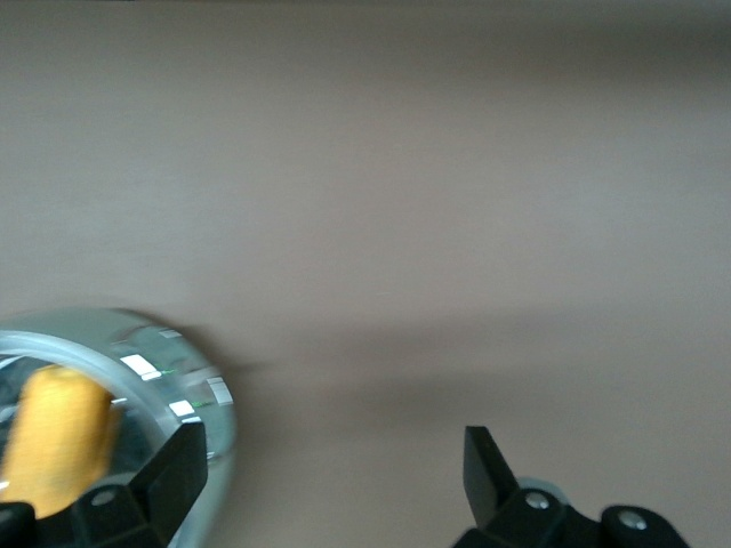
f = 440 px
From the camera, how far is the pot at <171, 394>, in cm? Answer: 29.4 cm
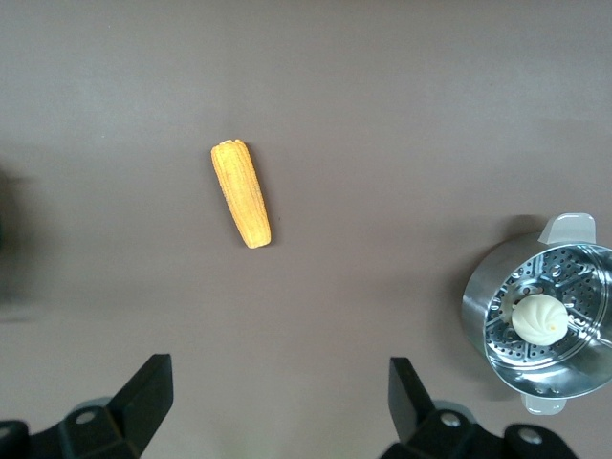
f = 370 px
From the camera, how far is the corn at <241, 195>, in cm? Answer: 50.7 cm
